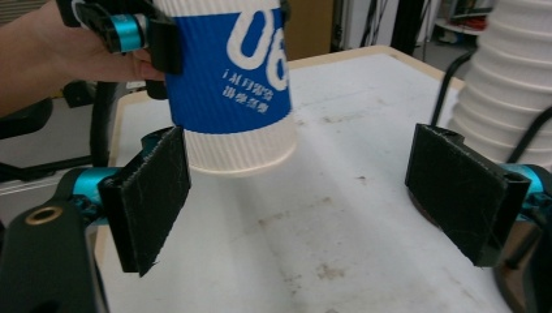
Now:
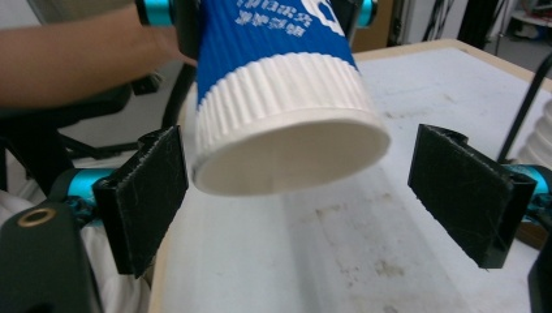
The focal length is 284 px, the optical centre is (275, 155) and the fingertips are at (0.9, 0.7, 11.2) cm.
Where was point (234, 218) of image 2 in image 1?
[174, 238]
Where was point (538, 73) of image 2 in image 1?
[447, 73]
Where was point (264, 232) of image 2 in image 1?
[206, 249]
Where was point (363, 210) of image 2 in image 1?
[305, 216]
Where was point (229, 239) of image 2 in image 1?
[169, 260]
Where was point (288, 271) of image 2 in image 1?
[231, 287]
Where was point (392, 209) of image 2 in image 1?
[332, 212]
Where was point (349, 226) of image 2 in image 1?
[292, 233]
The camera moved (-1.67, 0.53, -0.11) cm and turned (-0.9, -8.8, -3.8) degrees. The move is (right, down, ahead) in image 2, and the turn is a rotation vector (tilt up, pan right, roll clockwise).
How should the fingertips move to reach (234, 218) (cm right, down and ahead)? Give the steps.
In image 1: (174, 238)
Lens distortion: small
Without the rotation = (174, 238) rotated by (0.9, 8.8, 3.8) degrees = (216, 225)
Disparity in x = 216 - 234 = -18 px
Pixels from centre = 216 - 275 = -59 px
Depth = (focal length * move right - pixels from centre * move ahead) / disparity = (284 * (-1.67) - (-59) * (-0.11)) / (-18) = (-474.28 - 6.49) / (-18) = -480.77 / (-18) = 26.7 cm
Right of the camera = (x - centre x) * depth / focal length = (234 - 275) * 26.7 / 284 = -3.9 cm
Down from the camera = (y - centre y) * depth / focal length = (218 - 155) * 26.7 / 284 = 5.9 cm
Offset = (right, down, depth) - fingertips = (-3.9, 5.9, 26.7) - (0.9, 0.7, 11.2) = (-4.8, 5.2, 15.5) cm
Would closing now pinch that exact spot? no
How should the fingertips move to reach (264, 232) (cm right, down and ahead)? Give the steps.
In image 1: (206, 249)
Lens distortion: small
Without the rotation = (206, 249) rotated by (0.9, 8.8, 3.8) degrees = (245, 238)
Disparity in x = 245 - 264 = -19 px
Pixels from centre = 245 - 275 = -30 px
Depth = (focal length * move right - pixels from centre * move ahead) / disparity = (284 * (-1.67) - (-30) * (-0.11)) / (-19) = (-474.28 - 3.3) / (-19) = -477.58 / (-19) = 25.1 cm
Right of the camera = (x - centre x) * depth / focal length = (264 - 275) * 25.1 / 284 = -1.0 cm
Down from the camera = (y - centre y) * depth / focal length = (232 - 155) * 25.1 / 284 = 6.8 cm
Offset = (right, down, depth) - fingertips = (-1.0, 6.8, 25.1) - (0.9, 0.7, 11.2) = (-1.9, 6.1, 13.9) cm
Would closing now pinch that exact spot? no
